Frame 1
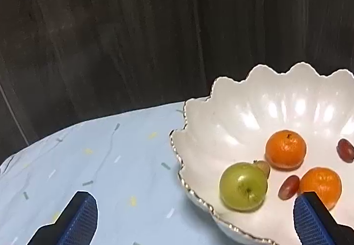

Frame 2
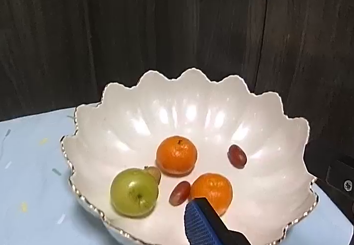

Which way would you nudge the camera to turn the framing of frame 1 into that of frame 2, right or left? right
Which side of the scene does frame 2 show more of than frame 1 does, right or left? right
